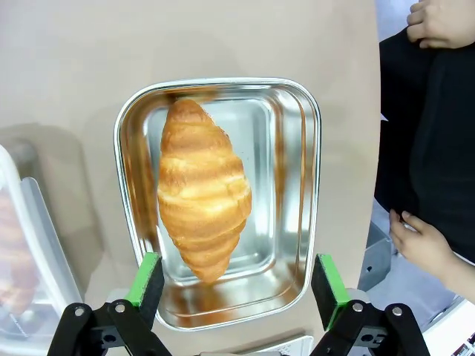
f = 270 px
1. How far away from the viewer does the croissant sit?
17 cm
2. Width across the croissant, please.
6 cm
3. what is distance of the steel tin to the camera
21 cm
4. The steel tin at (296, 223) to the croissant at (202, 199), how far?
8 cm
